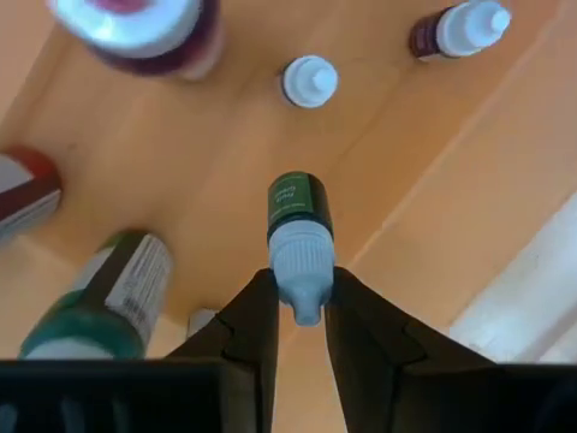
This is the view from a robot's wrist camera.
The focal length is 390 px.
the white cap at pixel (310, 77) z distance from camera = 13 cm.
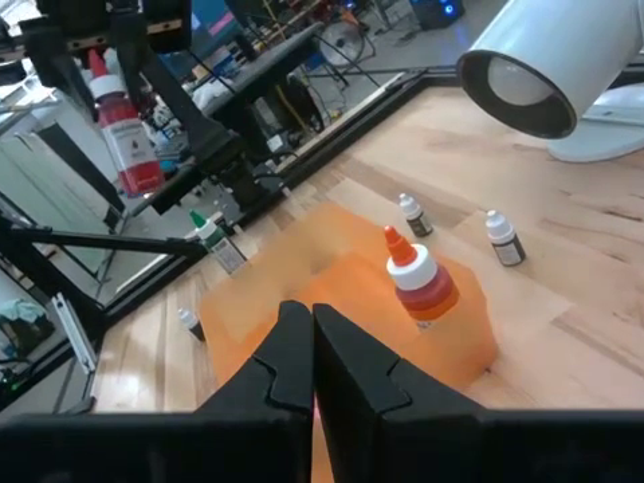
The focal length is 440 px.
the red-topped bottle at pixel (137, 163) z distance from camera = 35 cm.
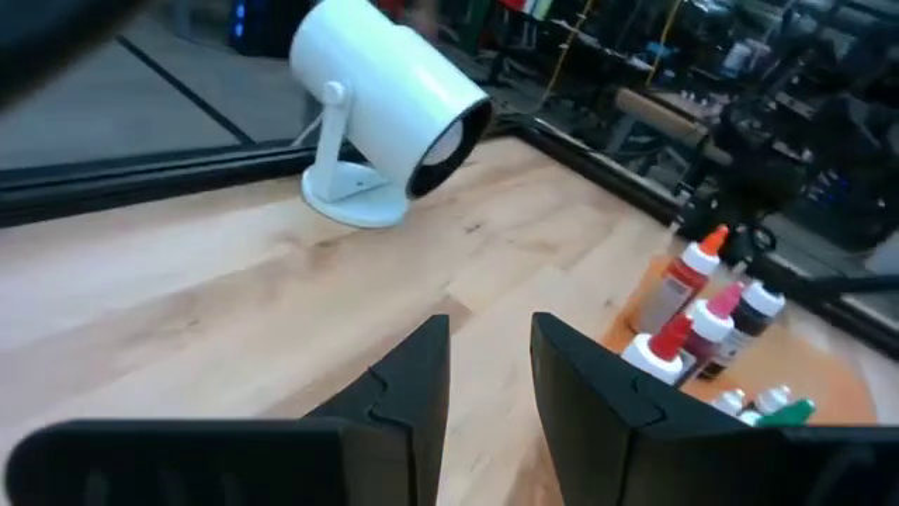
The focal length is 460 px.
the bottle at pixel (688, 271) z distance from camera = 39 cm.
